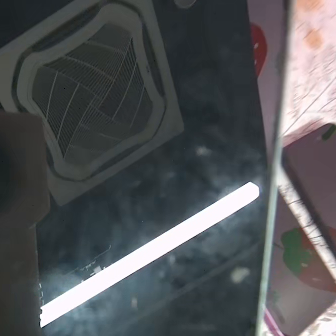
The camera depth at the spot at <301, 258> is 0.294 m.
In this image, the depth of the spot at <328, 39> is roughly 0.410 m.
Judging by eye, the spot at <304, 125> is 0.356 m from the camera.
In camera coordinates, the spot at <295, 52> has a depth of 0.384 m.
